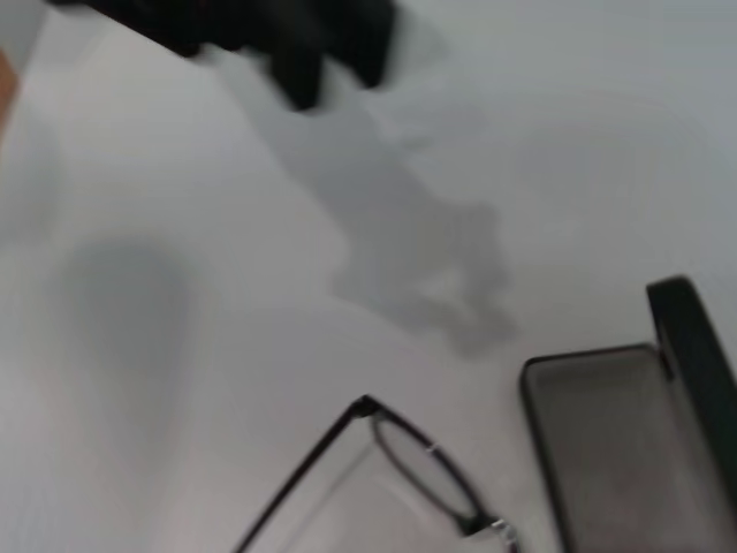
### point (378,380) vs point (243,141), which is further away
point (243,141)

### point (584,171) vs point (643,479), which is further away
point (584,171)

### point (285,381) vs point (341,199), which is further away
point (341,199)

